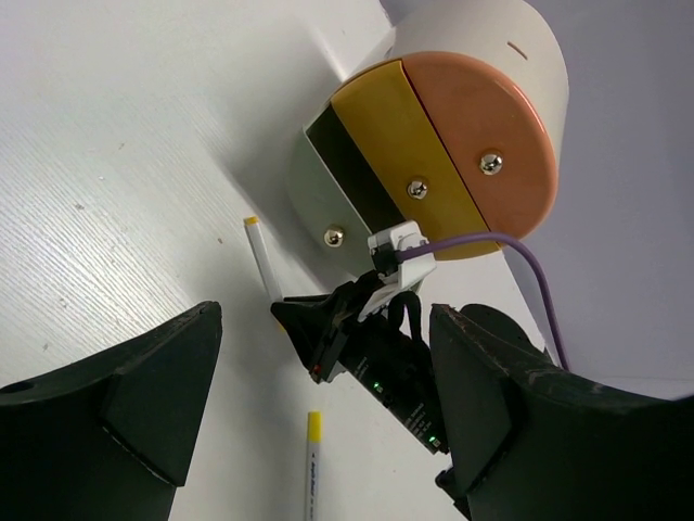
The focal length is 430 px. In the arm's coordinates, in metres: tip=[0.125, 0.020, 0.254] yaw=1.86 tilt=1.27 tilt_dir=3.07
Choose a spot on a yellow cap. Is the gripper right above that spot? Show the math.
Yellow cap: pixel (315, 417)
Going straight down, the gripper lands at: (82, 336)
Gap right in the picture ~ 0.233 m
Gap up in the picture ~ -0.076 m
Picture right, in the arm's axes = (cos(yaw), sin(yaw)) = (cos(1.86), sin(1.86)) = (-0.285, 0.958)
Picture up, in the arm's axes = (-sin(yaw), cos(yaw)) = (-0.958, -0.285)
Move = gap right * picture right + gap up * picture up = 0.233 * (-0.285, 0.958) + (-0.076) * (-0.958, -0.285) = (0.006, 0.245) m
Goal = tip + move = (0.125, 0.020) + (0.006, 0.245) = (0.131, 0.265) m
Distance to move = sqrt(0.006**2 + 0.245**2) = 0.245 m
Lined up (within 0.02 m)? 0.245 >= 0.02, so no
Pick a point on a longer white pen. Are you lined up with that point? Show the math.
Longer white pen: pixel (252, 223)
Going straight down, the gripper lands at: (82, 336)
Gap right in the picture ~ 0.139 m
Gap up in the picture ~ 0.119 m
Picture right, in the arm's axes = (cos(yaw), sin(yaw)) = (cos(1.86), sin(1.86)) = (-0.285, 0.958)
Picture up, in the arm's axes = (-sin(yaw), cos(yaw)) = (-0.958, -0.285)
Move = gap right * picture right + gap up * picture up = 0.139 * (-0.285, 0.958) + 0.119 * (-0.958, -0.285) = (-0.154, 0.099) m
Goal = tip + move = (0.125, 0.020) + (-0.154, 0.099) = (-0.029, 0.119) m
Distance to move = sqrt((-0.154)**2 + 0.099**2) = 0.183 m
Lined up (within 0.02 m)? 0.183 >= 0.02, so no
